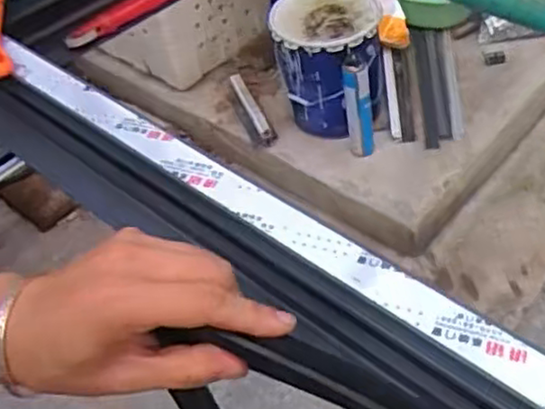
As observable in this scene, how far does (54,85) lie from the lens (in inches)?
21.42

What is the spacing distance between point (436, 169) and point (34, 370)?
5.058ft

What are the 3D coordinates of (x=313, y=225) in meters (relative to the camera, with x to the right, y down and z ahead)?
(0.024, 0.012, 0.399)

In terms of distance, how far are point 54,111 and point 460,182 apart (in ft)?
4.494

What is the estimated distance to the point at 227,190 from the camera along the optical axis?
1.433ft

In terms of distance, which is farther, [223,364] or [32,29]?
[32,29]

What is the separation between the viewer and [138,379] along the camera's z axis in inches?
14.39

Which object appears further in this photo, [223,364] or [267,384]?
[267,384]

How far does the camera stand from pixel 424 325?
0.347m

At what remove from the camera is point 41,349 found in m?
0.360

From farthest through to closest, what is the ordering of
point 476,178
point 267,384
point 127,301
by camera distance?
1. point 476,178
2. point 267,384
3. point 127,301

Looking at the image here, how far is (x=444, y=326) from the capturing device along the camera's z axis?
34.2cm

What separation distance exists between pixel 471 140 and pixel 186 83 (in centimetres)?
88.1

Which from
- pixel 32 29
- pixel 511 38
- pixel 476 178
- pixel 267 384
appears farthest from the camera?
pixel 511 38

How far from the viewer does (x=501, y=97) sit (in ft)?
6.437

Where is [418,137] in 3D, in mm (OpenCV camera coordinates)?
(410, -188, 1889)

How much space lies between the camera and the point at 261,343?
0.358 metres

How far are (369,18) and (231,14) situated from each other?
614 mm

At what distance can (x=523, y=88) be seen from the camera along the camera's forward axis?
1947 millimetres

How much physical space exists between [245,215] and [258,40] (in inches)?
69.55

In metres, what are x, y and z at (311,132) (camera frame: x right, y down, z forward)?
(0.113, -0.208, 1.987)

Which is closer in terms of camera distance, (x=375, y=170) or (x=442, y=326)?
(x=442, y=326)

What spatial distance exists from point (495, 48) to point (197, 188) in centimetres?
188.3
